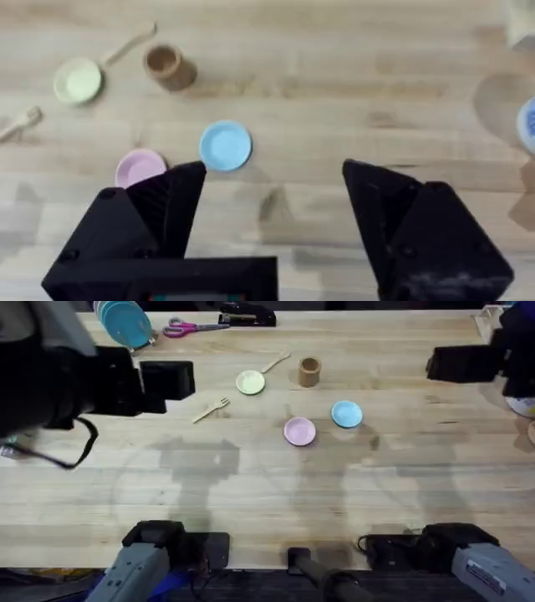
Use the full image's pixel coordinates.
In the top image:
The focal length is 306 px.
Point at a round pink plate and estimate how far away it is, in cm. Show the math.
Location: (140, 167)
Edges: (115, 174), (161, 156)
Apparent span = √((161 - 115)² + (174 - 156)²) = 49 px
Physical span ≈ 7.3 cm
Distance from the camera = focal length · physical span / apparent span = 306 · 7.3 / 49 = 45.6 cm
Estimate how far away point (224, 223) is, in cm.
44.8
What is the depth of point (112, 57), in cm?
52.1
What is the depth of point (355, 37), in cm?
50.3
